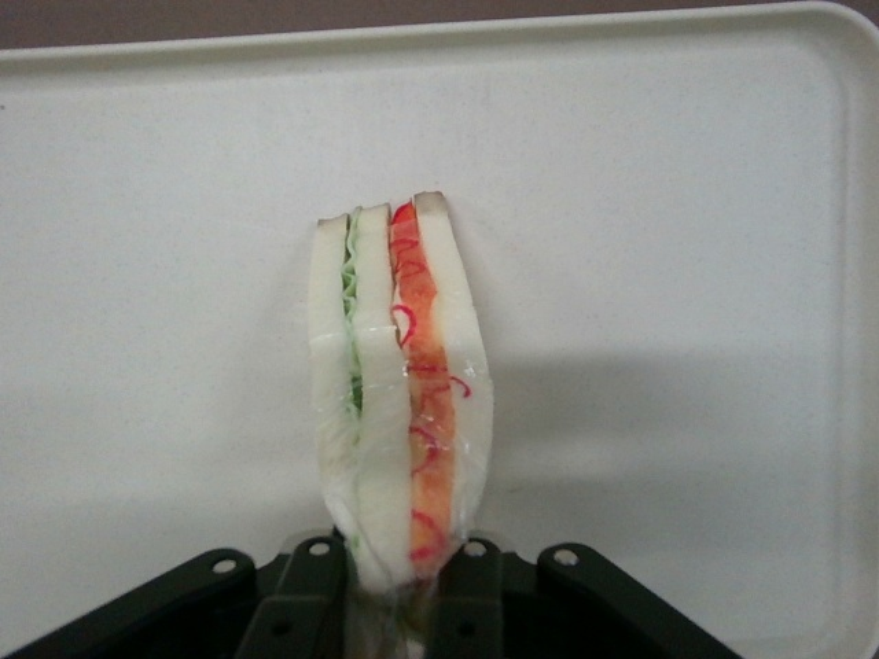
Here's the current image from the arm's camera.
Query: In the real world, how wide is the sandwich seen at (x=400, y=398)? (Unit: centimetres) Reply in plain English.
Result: Somewhere near 4.7 cm.
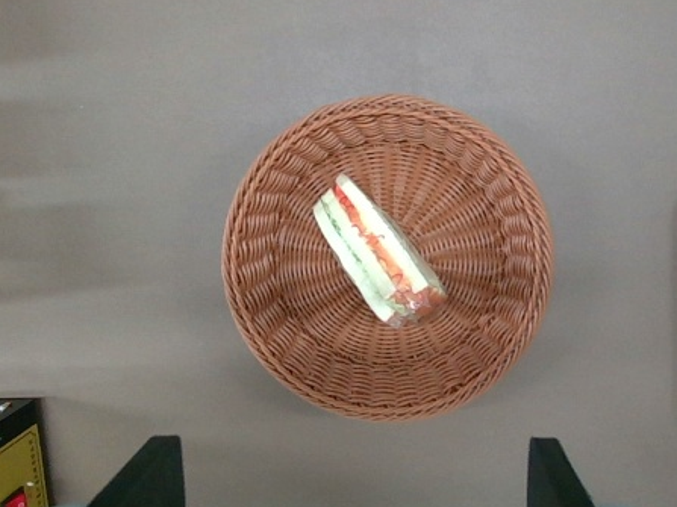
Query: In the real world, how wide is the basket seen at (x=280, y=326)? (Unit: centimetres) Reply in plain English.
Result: Somewhere near 29.2 cm.
